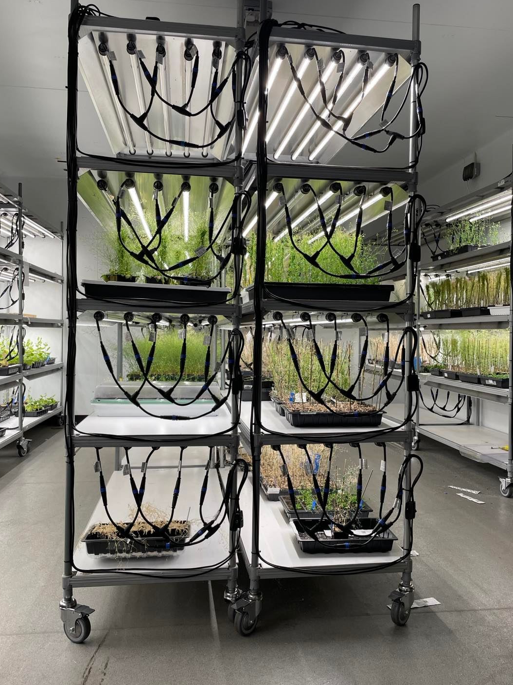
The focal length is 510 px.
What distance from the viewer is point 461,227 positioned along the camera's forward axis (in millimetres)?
5258

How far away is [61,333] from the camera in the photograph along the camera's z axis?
23.1ft

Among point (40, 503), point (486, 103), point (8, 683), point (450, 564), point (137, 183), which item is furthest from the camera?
point (486, 103)

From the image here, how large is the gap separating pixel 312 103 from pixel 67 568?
2252mm

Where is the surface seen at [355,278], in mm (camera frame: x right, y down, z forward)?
(433, -282, 2244)

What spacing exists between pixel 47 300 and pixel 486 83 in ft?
18.9

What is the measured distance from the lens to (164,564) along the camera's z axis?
2181 millimetres

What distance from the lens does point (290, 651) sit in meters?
2.00

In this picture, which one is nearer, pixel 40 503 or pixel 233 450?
pixel 233 450

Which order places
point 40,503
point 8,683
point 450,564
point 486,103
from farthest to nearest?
point 486,103, point 40,503, point 450,564, point 8,683

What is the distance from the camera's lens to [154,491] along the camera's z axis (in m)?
3.07

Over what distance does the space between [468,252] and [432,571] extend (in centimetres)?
299

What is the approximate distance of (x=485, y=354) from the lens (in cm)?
496

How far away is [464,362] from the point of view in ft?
17.0

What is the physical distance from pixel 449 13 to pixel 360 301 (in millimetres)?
2387

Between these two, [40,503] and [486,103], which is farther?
[486,103]

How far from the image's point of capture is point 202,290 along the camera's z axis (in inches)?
83.5

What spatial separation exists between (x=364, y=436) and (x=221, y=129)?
1.42 meters

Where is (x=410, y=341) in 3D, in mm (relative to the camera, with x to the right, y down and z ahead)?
(650, -7, 2160)

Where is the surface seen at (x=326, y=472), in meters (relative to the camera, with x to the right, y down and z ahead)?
(0.41, 0.76, 3.02)

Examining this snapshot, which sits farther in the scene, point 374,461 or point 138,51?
point 374,461

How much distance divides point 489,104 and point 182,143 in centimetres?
368

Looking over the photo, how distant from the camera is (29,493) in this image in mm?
3924
